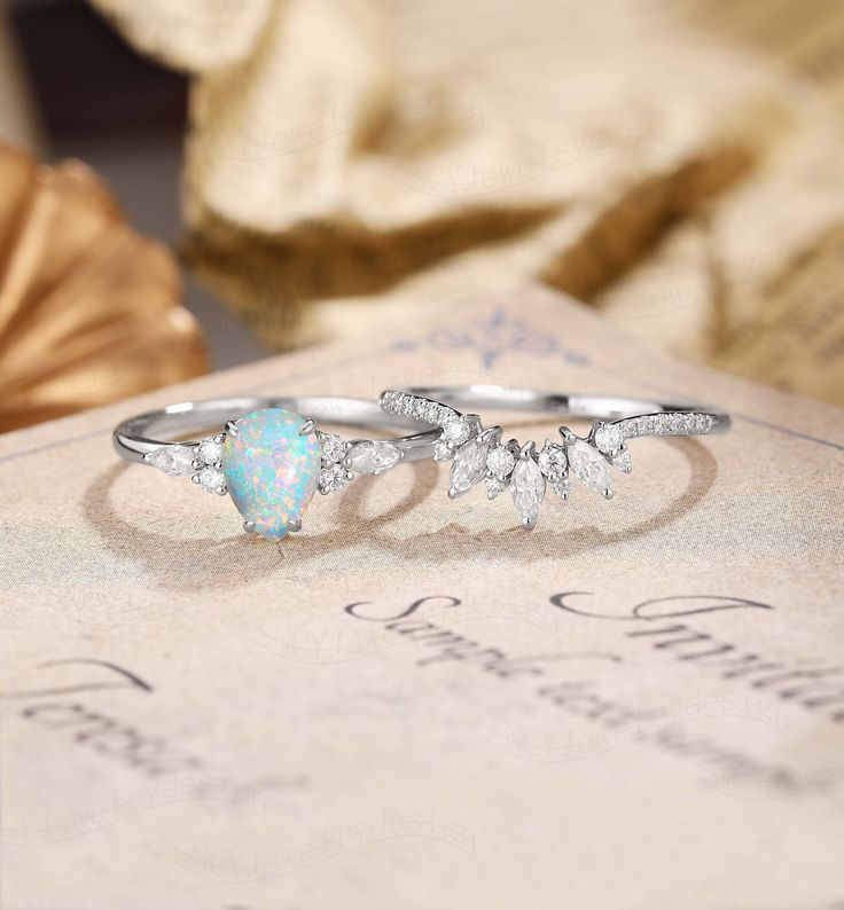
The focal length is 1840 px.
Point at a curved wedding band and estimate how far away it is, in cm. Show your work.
Location: (553, 457)
Edges: (381, 406), (725, 430)
Apparent size = sqrt((725 - 381)^2 + (430 - 406)^2) = 345 px
True size: about 2.0 cm
Depth = focal length * true size / apparent size = 1840 * 2.0 / 345 = 10.7 cm
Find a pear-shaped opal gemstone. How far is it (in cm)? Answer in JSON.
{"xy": [271, 470], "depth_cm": 10.5}
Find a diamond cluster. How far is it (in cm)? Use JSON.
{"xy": [353, 460], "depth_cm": 10.8}
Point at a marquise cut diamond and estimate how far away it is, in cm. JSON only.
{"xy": [528, 489], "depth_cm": 10.7}
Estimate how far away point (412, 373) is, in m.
0.133
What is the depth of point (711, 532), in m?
0.105
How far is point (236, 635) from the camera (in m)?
0.097
